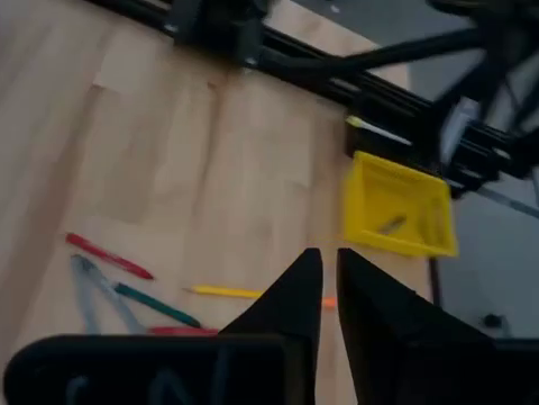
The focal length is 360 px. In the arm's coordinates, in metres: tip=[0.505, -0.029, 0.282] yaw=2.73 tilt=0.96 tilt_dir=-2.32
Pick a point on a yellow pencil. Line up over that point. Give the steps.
Yellow pencil: at (210, 290)
Where the gripper would land: (181, 371)
Gap right in the image ≈ 0.016 m
Gap up in the image ≈ 0.074 m
Image right, in the arm's axes = (cos(yaw), sin(yaw)) = (cos(2.73), sin(2.73)) = (-0.916, 0.400)
Image up, in the arm's axes = (-sin(yaw), cos(yaw)) = (-0.400, -0.916)
Move = gap right · image right + gap up · image up = 0.016 · (-0.916, 0.400) + 0.074 · (-0.400, -0.916) = (-0.044, -0.061) m
New position = tip + move = (0.505, -0.029) + (-0.044, -0.061) = (0.461, -0.090) m
Length of the move = √((-0.044)² + (-0.061)²) = 0.075 m
Lined up before the move (within 0.02 m)? 0.075 ≥ 0.02, so no
